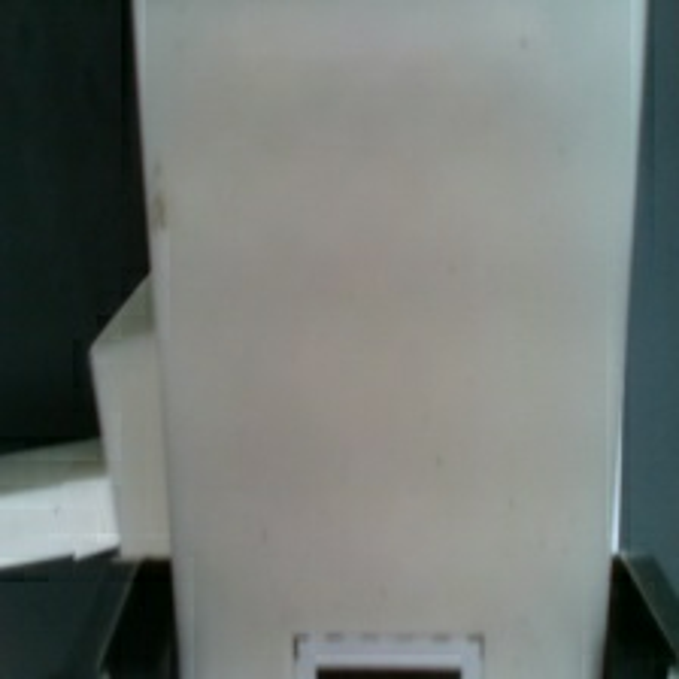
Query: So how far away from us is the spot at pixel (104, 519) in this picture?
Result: 245 mm
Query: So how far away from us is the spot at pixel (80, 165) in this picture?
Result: 229 mm
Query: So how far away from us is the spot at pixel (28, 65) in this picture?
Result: 220 mm
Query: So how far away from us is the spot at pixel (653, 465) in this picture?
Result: 264 mm
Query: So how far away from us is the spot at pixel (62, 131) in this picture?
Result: 226 mm
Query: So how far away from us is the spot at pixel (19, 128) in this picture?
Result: 224 mm
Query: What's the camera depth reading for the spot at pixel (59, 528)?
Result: 246 mm
